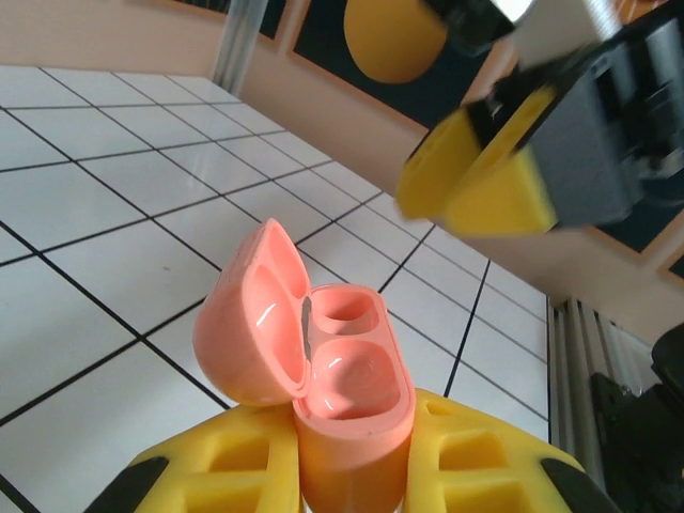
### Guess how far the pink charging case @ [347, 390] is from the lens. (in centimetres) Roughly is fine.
Measured from the camera, the pink charging case @ [347, 390] is 8 centimetres away.

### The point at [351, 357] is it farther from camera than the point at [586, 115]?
no

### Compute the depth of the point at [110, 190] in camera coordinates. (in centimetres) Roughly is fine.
The distance from the camera to the point at [110, 190] is 39 centimetres.

